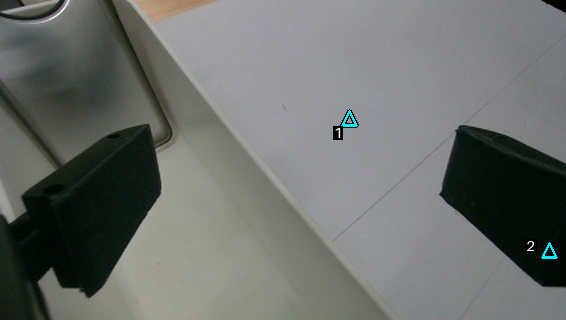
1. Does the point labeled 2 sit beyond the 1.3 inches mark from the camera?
yep
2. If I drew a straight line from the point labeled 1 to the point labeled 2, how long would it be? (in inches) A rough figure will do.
9 inches
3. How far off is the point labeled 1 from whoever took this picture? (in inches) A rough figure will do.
11 inches
